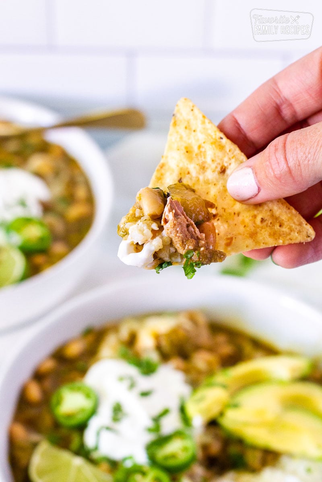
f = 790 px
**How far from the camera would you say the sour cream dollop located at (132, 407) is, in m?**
Somewhere near 0.379 metres.

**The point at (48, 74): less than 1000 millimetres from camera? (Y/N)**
Y

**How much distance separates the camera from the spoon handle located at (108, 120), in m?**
Close to 0.525 metres.

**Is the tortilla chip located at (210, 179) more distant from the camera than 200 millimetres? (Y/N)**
Y

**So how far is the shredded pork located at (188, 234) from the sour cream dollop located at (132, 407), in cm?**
Roughly 14.2 centimetres.

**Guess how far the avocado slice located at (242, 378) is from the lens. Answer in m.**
Its depth is about 0.400 metres.

